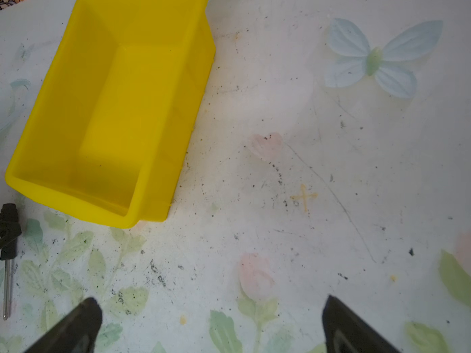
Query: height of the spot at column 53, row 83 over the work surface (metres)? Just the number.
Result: 0.071
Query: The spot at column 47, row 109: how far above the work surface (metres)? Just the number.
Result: 0.066
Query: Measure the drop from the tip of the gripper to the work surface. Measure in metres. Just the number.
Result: 0.146
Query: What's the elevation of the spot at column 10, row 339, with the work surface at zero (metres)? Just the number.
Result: 0.000
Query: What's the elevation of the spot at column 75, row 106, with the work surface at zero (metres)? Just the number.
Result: 0.035
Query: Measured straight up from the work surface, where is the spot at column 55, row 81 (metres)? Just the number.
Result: 0.070
